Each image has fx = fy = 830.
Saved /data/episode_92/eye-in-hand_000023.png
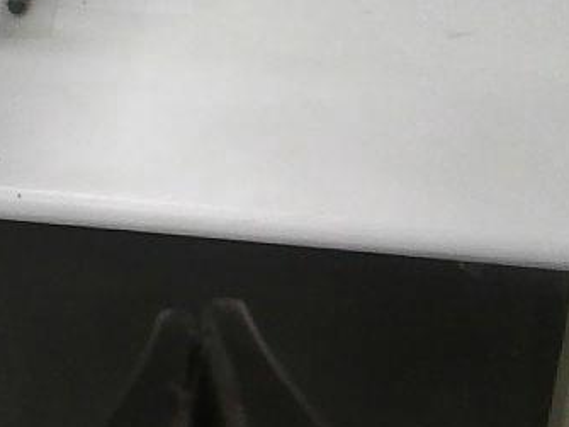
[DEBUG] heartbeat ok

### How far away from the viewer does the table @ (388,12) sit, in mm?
469

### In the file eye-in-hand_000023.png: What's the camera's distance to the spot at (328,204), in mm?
412

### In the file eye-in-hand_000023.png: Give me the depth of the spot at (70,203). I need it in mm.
398

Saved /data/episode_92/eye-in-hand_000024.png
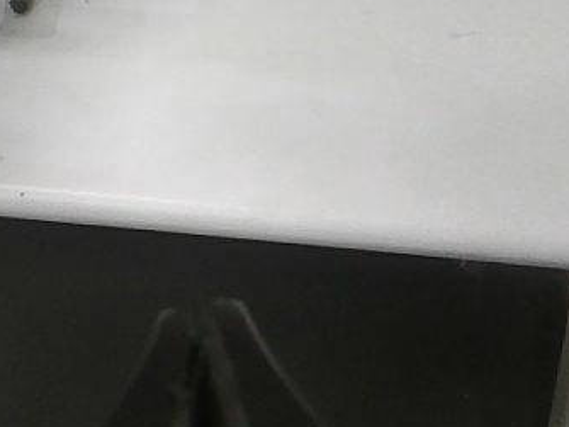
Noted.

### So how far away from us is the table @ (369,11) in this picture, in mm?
467

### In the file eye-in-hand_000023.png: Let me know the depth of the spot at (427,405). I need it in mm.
1102

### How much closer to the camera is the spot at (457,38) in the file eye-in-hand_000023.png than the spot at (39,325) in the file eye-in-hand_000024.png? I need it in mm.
635

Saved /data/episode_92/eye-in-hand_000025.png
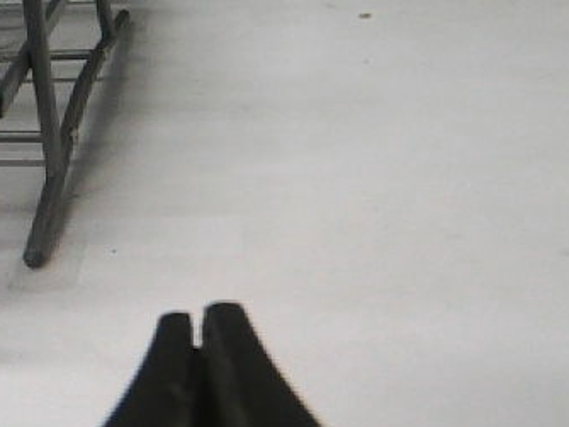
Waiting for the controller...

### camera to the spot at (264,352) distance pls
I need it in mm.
99

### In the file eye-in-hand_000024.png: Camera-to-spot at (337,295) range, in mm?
1143

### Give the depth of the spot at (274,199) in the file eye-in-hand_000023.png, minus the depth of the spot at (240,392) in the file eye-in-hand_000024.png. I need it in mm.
321

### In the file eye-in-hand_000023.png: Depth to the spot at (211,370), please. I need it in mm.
94

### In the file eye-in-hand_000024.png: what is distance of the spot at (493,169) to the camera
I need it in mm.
431

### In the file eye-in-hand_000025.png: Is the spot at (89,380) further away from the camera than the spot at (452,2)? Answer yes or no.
No.

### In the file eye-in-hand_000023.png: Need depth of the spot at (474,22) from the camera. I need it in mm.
471

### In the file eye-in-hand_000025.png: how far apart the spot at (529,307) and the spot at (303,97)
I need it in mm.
201

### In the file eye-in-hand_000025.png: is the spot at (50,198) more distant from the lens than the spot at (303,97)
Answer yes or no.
No.

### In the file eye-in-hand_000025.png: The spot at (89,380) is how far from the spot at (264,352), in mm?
249

